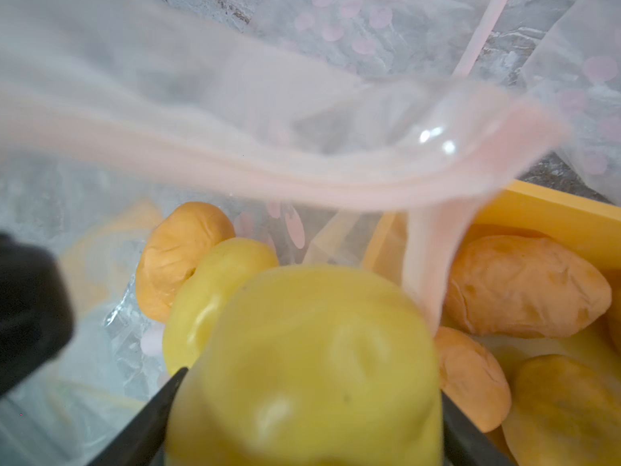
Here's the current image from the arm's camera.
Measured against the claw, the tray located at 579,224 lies right.
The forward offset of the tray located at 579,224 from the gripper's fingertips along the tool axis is 84 mm.
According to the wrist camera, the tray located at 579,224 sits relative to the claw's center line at 18 mm up.
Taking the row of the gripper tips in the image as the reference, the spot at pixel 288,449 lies below it.
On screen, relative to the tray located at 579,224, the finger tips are lower.
